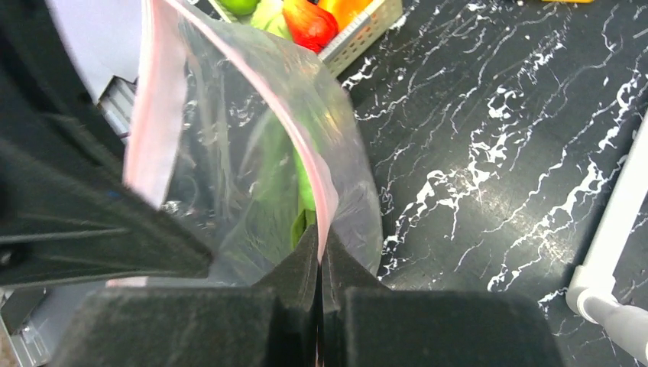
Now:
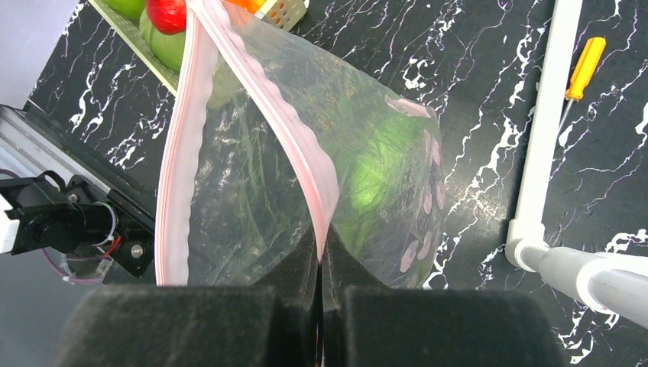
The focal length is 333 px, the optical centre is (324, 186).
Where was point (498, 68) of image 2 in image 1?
[592, 110]
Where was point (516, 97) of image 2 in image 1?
[608, 142]
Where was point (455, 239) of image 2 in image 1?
[514, 273]
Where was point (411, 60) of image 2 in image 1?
[499, 89]
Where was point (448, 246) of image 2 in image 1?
[506, 278]
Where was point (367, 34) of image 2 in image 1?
[458, 58]
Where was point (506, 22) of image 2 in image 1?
[610, 64]
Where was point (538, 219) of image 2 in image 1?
[609, 271]
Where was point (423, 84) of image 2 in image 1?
[508, 115]
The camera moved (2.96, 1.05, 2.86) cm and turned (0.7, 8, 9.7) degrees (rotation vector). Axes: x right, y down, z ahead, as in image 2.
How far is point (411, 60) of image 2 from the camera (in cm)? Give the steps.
Same point in image 1: (499, 89)
Lens distortion: small
With the camera's turn undone = (499, 89) rotated by (-0.7, -8, -9.7) degrees = (426, 76)
Shift in y = 76 - 60 = 16 px
Pixels from centre = 76 - 186 = -110 px
Depth = (focal length × move down - pixels from centre × move ahead) / shift = (333 × 1.05 - (-110) × 2.86) / 16 = (349.65 - (-314.6)) / 16 = 664.25 / 16 = 41.5 cm
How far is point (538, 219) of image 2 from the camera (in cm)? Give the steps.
Same point in image 1: (609, 271)
Lens distortion: small
With the camera's turn undone = (609, 271) rotated by (-0.7, -8, -9.7) degrees = (546, 226)
Shift in x = 546 - 538 = 8 px, too small to triangulate
Depth ≈ 34.5 cm
